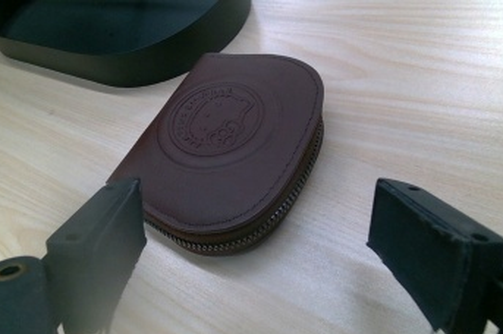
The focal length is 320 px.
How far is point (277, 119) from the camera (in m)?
0.146
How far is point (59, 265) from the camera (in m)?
0.064
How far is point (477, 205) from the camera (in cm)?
13.1
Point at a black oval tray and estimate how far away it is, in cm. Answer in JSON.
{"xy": [123, 43], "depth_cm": 26.3}
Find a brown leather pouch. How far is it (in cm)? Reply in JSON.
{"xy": [220, 157], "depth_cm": 14.2}
